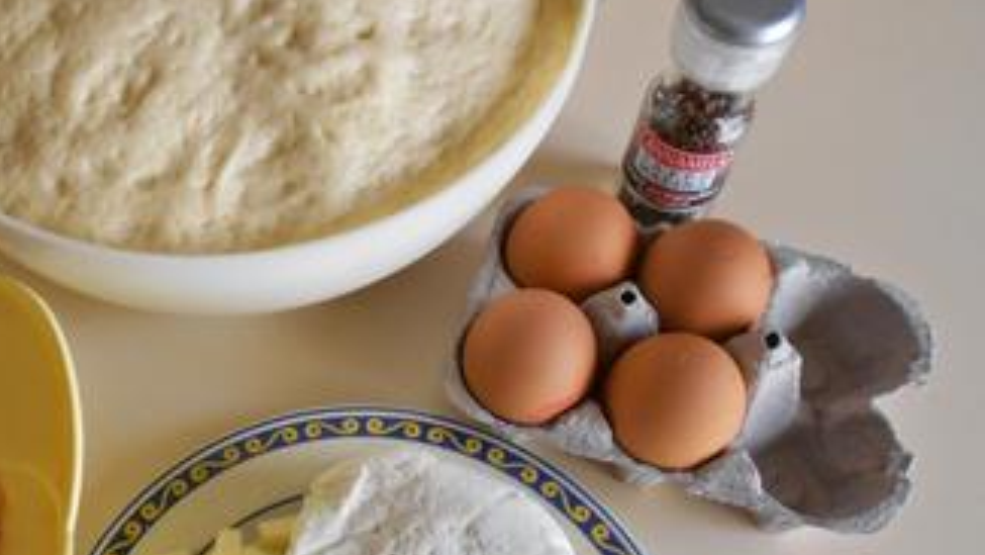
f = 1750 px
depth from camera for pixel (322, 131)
That's 54.9 cm.
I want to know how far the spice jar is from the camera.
Roughly 57.9 cm.
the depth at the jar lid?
About 55.5 cm from the camera.
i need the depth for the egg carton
The depth is 58.3 cm.
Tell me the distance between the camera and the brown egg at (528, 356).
Somewhere near 56.7 cm.
